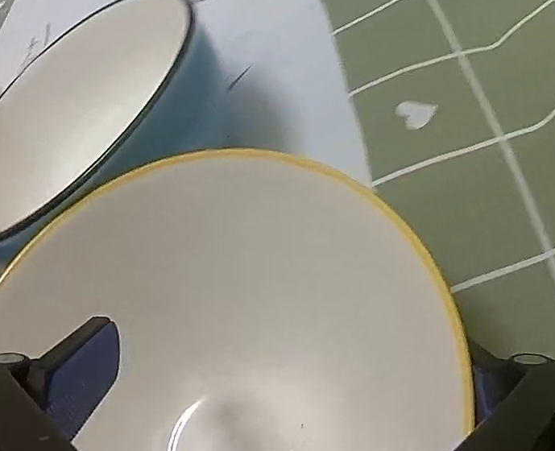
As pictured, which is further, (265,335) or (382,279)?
(265,335)

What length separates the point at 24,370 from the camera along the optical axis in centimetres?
9.2

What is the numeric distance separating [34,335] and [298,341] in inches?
2.97

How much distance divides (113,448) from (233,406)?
0.04 m

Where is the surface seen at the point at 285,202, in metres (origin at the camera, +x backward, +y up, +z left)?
(-0.139, 0.005, -0.002)

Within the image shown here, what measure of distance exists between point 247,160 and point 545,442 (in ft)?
0.31

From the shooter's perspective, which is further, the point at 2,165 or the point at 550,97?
the point at 2,165

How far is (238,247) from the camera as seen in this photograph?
0.483ft

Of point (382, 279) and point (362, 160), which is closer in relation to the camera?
point (382, 279)

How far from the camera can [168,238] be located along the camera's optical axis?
15.3 cm

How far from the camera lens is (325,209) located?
5.25 inches

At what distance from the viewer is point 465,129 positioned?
20.6cm

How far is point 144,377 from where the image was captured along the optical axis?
160 mm

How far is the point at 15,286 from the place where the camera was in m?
0.16

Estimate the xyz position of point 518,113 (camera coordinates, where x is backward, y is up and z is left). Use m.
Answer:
(-0.198, 0.038, -0.085)

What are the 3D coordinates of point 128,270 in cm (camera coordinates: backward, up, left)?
(-15.7, -1.2, 4.0)

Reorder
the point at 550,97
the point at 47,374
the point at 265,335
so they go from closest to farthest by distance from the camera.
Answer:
1. the point at 47,374
2. the point at 265,335
3. the point at 550,97

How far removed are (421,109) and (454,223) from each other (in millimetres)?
54

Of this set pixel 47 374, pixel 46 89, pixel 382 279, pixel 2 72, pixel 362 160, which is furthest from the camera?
pixel 2 72

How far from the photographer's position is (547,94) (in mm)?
195

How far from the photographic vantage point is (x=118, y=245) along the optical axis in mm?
156

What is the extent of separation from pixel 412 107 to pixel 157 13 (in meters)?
0.10

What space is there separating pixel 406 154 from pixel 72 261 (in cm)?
12.2
